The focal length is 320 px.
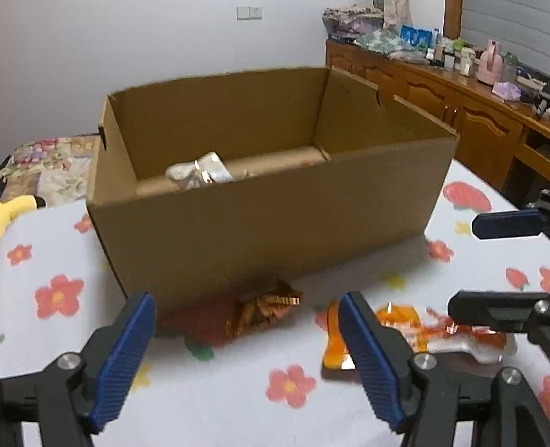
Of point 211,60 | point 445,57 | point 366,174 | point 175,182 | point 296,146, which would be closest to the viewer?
point 366,174

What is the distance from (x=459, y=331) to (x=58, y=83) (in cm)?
217.9

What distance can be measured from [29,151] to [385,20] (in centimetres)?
217.0

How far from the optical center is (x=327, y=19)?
75.01 inches

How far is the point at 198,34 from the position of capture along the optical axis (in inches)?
67.89

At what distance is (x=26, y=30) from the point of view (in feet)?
3.957

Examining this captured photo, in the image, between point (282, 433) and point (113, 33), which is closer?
point (282, 433)

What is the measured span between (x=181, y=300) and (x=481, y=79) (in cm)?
177.0

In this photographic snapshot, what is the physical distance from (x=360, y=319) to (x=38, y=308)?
0.942ft

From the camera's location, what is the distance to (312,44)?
2060 mm

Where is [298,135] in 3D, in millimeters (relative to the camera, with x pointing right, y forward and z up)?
(36, 463, 130)

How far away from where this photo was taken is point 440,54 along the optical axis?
1.519 metres

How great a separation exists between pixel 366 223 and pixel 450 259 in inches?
4.94

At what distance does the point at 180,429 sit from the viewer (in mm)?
177

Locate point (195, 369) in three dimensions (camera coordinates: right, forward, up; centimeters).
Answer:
(-5.7, 21.5, -10.8)

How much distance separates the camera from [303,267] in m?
0.275

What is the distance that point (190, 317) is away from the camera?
0.819ft

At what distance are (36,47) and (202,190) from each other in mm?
2048

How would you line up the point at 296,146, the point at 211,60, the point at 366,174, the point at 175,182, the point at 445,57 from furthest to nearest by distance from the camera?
1. the point at 211,60
2. the point at 445,57
3. the point at 296,146
4. the point at 175,182
5. the point at 366,174

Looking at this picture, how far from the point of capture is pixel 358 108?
0.380 m

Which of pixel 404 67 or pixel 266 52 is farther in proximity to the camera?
pixel 266 52

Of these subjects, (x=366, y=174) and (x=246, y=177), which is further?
(x=366, y=174)

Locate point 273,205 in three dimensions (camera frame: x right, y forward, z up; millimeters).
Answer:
(-1, 210, 12)
